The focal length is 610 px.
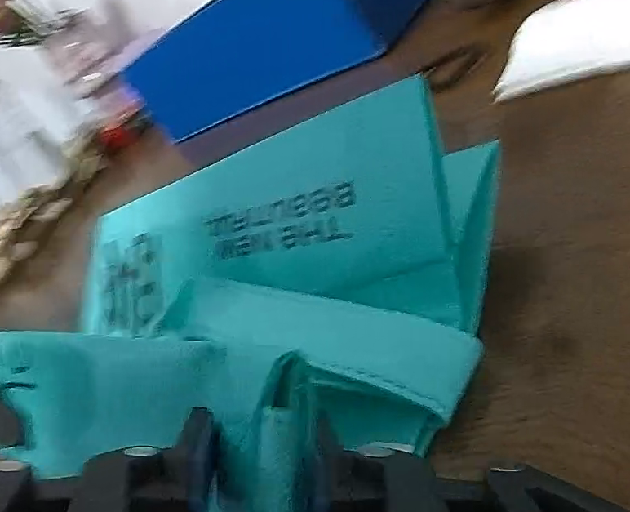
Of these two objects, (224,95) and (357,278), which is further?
(224,95)

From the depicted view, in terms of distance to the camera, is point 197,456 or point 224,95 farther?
point 224,95

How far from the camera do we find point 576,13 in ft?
0.985

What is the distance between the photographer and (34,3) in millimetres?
1140

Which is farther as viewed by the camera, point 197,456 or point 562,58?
point 562,58

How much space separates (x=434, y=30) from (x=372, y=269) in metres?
0.307

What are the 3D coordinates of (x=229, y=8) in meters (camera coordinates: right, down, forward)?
(-0.064, -0.197, 0.451)

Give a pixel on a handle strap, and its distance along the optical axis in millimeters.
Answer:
(348,345), 152 millimeters

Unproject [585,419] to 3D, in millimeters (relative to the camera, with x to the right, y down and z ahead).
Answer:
(65, 38, 131)

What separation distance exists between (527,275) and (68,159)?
3.190 ft

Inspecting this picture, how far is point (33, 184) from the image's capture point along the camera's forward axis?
40.51 inches

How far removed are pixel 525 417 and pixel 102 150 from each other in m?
0.825

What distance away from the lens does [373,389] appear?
14.0cm

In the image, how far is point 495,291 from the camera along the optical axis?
0.184 metres

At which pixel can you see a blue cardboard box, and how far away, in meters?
[291, 18], 0.435 meters

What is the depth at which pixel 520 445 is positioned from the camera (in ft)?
0.450

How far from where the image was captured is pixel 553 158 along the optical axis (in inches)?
8.57

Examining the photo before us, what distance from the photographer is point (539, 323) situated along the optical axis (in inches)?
6.41

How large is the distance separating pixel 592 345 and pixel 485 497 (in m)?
0.077
